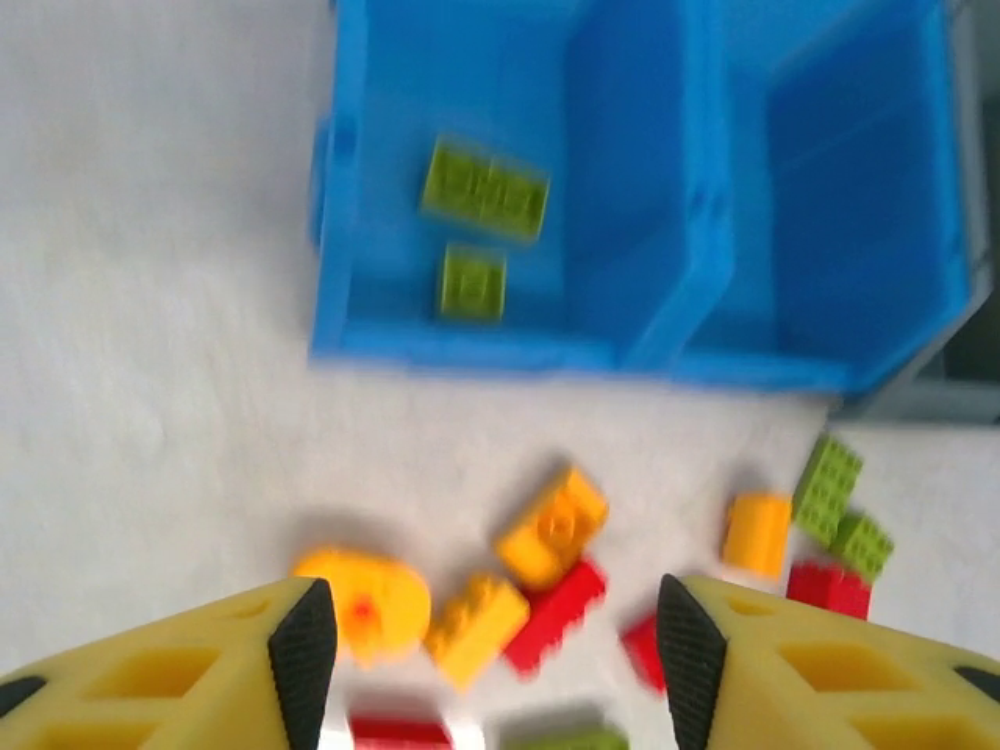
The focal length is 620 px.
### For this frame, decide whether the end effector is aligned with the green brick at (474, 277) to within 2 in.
yes

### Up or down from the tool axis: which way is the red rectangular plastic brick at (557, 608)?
down

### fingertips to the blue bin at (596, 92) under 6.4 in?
no

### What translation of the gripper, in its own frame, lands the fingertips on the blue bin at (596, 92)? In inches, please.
right 2.2 in, then up 2.6 in, then forward 11.6 in

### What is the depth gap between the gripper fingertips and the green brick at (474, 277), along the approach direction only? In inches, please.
around 9.1 in

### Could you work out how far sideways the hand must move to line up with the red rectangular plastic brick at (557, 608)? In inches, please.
right 1.2 in

